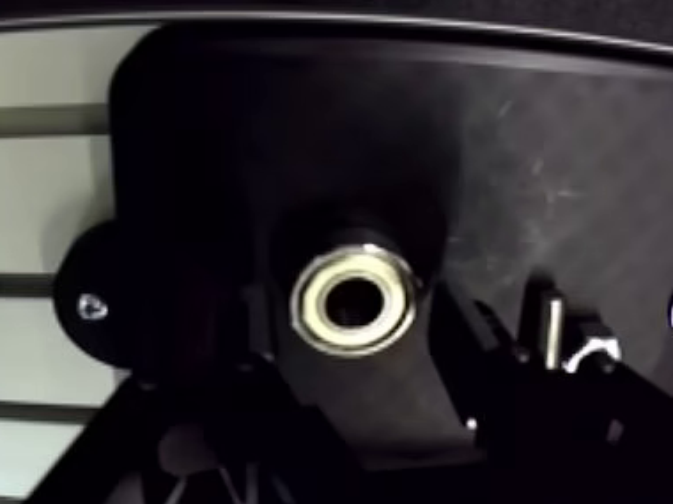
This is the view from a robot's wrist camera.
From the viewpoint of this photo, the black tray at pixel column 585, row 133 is 17.7cm away.
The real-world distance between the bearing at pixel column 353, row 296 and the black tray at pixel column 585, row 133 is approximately 7.8cm.
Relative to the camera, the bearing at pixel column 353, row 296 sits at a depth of 18.0cm.
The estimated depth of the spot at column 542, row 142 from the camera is 17.7cm.
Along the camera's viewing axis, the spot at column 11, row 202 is 17.0cm out.
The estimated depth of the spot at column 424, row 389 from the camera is 21.2cm.
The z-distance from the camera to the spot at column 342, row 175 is 17.5cm.
